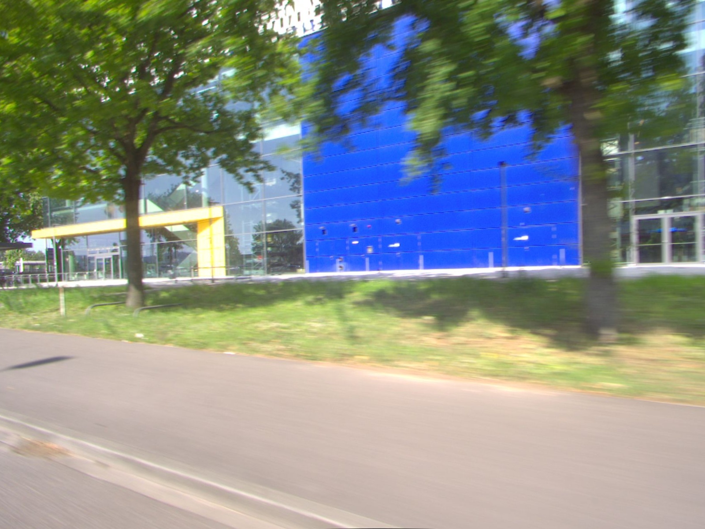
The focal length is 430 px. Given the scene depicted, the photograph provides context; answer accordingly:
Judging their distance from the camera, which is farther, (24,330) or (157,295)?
(157,295)

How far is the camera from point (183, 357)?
696cm

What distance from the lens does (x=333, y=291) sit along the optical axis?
13.2 m

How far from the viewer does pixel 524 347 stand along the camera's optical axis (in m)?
6.69

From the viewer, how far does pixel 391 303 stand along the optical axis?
11181 millimetres

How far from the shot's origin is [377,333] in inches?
307

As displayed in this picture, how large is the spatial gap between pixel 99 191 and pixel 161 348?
727cm

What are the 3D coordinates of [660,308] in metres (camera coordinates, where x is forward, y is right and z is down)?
(8.15, 6.06, 0.83)

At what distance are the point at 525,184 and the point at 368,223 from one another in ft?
30.8

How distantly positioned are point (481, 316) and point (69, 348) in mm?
7685

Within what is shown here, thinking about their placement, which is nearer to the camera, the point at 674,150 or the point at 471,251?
the point at 674,150

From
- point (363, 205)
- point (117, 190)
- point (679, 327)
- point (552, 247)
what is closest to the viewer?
point (679, 327)

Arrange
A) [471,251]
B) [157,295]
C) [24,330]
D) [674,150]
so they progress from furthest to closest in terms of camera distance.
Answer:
[471,251]
[157,295]
[24,330]
[674,150]

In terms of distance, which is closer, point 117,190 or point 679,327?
point 679,327

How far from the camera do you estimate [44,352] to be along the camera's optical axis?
25.5 ft

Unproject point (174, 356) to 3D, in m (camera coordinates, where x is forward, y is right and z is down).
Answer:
(7.03, -2.82, 1.41)

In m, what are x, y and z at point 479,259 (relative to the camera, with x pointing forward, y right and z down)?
(23.34, 6.97, -0.25)

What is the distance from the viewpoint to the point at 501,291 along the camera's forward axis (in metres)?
10.7

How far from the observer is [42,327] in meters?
10.5

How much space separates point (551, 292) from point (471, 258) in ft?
44.3

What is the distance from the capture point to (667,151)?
242 inches

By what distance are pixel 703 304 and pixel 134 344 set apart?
35.6 feet

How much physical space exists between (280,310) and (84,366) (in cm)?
499
